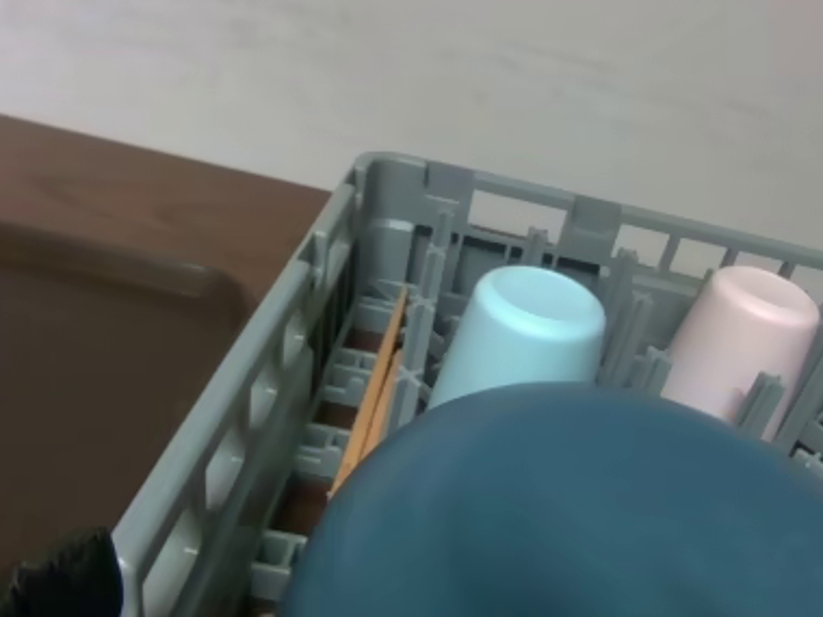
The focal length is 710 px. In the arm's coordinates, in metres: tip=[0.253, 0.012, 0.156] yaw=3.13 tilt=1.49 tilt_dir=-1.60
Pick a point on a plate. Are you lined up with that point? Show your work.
Plate: at (581, 568)
Going straight down, the gripper lands: below the picture
Offset right in the picture ≈ 0.033 m
Offset up in the picture ≈ 0.053 m
Picture right, in the arm's axes = (cos(yaw), sin(yaw)) = (cos(3.13), sin(3.13)) = (-1.000, 0.012)
Picture up, in the arm's axes = (-sin(yaw), cos(yaw)) = (-0.012, -1.000)
Move = offset right * picture right + offset up * picture up = 0.033 * (-1.000, 0.012) + 0.053 * (-0.012, -1.000) = (-0.034, -0.053) m
Target = tip + move = (0.253, 0.012) + (-0.034, -0.053) = (0.219, -0.041) m
Distance to move = sqrt((-0.034)^2 + (-0.053)^2) = 0.063 m
Lined up (within 0.02 m)? 0.063 >= 0.02, so no
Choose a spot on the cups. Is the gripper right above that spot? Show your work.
Cups: at (527, 338)
Going straight down, the gripper lands: below the picture
Offset right in the picture ≈ 0.027 m
Offset up in the picture ≈ 0.170 m
Picture right, in the arm's axes = (cos(yaw), sin(yaw)) = (cos(3.13), sin(3.13)) = (-1.000, 0.012)
Picture up, in the arm's axes = (-sin(yaw), cos(yaw)) = (-0.012, -1.000)
Move = offset right * picture right + offset up * picture up = 0.027 * (-1.000, 0.012) + 0.170 * (-0.012, -1.000) = (-0.029, -0.170) m
Target = tip + move = (0.253, 0.012) + (-0.029, -0.170) = (0.224, -0.158) m
Distance to move = sqrt((-0.029)^2 + (-0.170)^2) = 0.172 m
Lined up (within 0.02 m)? 0.172 >= 0.02, so no
